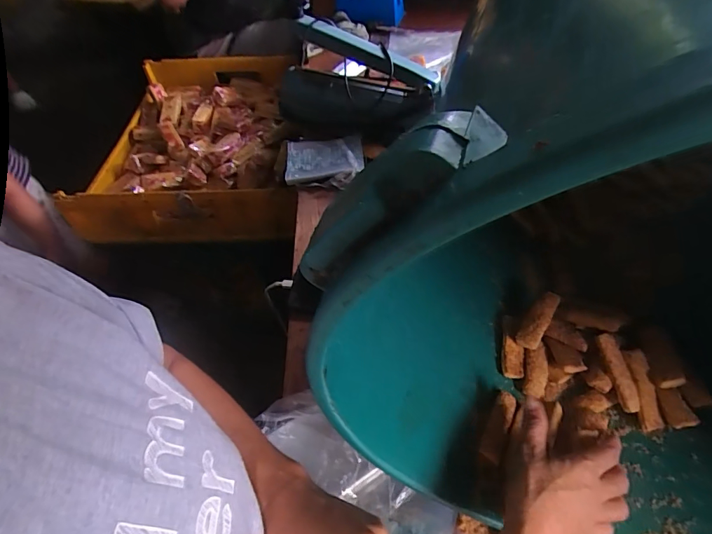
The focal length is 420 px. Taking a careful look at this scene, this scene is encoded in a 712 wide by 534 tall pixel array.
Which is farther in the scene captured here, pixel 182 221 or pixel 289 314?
pixel 182 221

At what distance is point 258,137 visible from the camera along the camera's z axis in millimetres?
972

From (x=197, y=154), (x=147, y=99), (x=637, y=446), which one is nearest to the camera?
(x=637, y=446)

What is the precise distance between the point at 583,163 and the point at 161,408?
0.826 ft

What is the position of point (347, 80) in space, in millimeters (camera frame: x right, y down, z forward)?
(-15, -314, 714)

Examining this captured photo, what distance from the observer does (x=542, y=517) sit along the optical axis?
0.30 meters

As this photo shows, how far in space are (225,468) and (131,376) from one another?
80 mm

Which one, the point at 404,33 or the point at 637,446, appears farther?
the point at 404,33

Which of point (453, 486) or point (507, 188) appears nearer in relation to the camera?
point (507, 188)

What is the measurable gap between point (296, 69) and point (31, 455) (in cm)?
75.1

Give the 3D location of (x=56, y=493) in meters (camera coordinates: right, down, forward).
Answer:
(-0.128, 0.097, 0.181)

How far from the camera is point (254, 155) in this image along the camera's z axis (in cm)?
93.0

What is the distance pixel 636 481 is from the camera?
1.271 ft

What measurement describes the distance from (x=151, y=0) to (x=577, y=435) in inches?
98.00

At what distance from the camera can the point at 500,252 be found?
55.5 centimetres

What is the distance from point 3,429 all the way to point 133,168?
0.97m

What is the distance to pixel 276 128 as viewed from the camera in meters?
0.97

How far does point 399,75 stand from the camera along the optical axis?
2.283 feet

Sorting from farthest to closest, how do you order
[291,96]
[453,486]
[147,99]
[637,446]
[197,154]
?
[147,99] > [197,154] > [291,96] > [637,446] > [453,486]

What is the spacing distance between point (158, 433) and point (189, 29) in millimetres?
1431

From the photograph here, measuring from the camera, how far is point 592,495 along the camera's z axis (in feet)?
1.08

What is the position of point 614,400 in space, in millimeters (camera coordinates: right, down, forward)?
(259, 134, 424)

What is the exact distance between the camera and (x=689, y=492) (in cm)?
37.2
